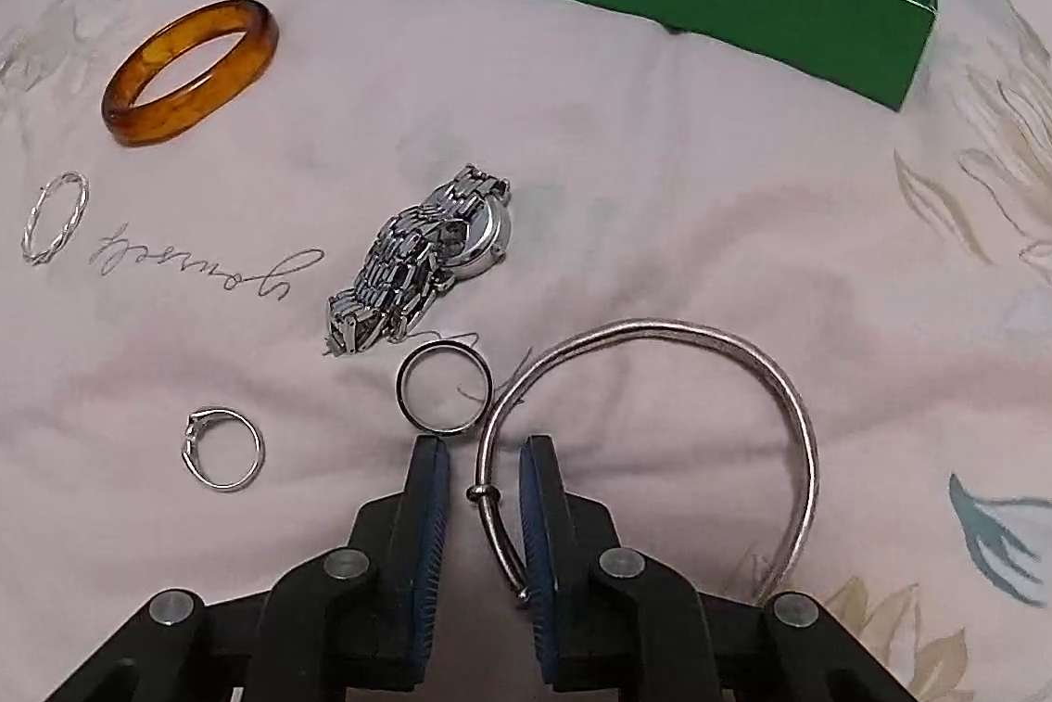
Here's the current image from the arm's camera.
If the left half of the photo were blacked out, could you still see the stone?
No.

Seen from the camera, in which direction would pushing the stone sideways never bring it nearer to the metal watch: right or left?
Left.

Trimming the picture strip by strip from its bottom, does the metal watch survive longer than the stone?
Yes.

Treated as a south-up map, would the stone lie to the north of the metal watch?
Yes.

